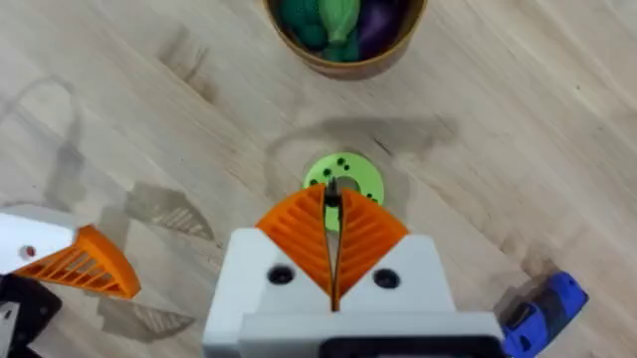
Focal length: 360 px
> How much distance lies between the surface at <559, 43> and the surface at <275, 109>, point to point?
around 0.329 m
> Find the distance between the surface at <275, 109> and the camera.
around 0.410 m
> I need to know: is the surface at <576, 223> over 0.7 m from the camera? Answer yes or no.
no
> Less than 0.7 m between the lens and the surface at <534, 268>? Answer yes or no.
yes
